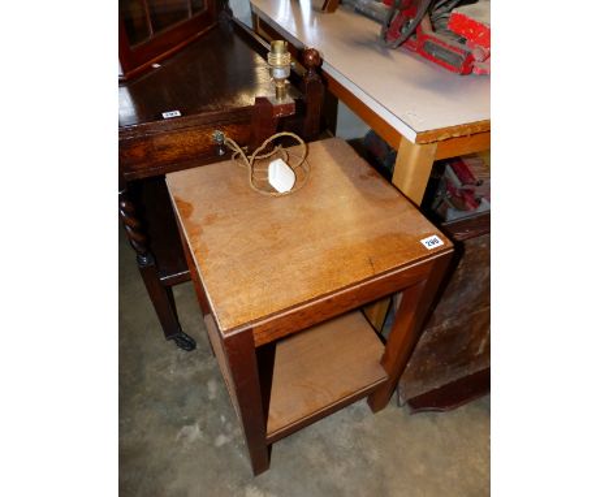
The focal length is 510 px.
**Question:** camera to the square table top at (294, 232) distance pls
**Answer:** Close to 76.4 cm.

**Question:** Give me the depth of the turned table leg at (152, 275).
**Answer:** Depth: 103.2 cm.

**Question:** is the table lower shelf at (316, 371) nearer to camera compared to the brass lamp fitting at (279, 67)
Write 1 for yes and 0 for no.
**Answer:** 0

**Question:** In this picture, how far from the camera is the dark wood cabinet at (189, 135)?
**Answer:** Around 89.7 cm.

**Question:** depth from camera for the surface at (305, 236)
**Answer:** The surface at (305, 236) sits about 75.8 cm away.

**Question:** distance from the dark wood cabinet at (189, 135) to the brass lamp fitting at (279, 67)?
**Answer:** Best guess: 19.8 cm.

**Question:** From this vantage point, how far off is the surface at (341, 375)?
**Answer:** I'd estimate 98.1 cm.

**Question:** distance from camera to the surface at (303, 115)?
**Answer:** About 97.2 cm.

